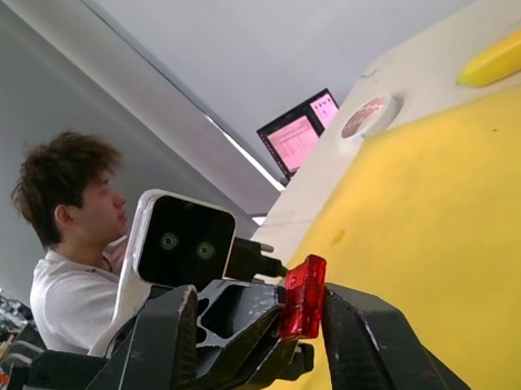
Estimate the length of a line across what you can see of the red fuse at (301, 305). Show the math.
Actual span ~ 1.9 cm
Opposite edges: (298, 338), (308, 256)
Span in pixels = sqrt((308 - 298)**2 + (338 - 256)**2) = 83 px
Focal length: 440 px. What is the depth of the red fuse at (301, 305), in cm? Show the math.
Depth = focal length * actual span / span in pixels = 440 * 1.9 / 83 = 10.1 cm
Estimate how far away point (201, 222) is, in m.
0.220
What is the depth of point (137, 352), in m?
0.070
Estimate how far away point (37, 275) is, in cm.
91.0
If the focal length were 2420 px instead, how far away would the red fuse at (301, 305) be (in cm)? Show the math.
Depth = focal length * actual span / span in pixels = 2420 * 1.9 / 83 = 55.4 cm
